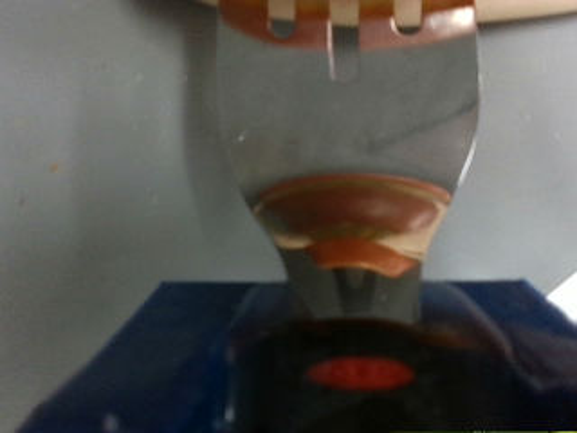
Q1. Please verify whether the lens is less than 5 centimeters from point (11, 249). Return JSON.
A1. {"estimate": false}

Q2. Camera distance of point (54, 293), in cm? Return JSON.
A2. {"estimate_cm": 11.8}

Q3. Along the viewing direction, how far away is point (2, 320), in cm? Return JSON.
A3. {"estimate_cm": 11.7}

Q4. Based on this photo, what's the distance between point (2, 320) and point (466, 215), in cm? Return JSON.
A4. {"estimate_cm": 10.2}

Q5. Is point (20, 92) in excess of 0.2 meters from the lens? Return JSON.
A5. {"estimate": false}

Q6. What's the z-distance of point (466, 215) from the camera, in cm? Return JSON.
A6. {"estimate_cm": 12.2}

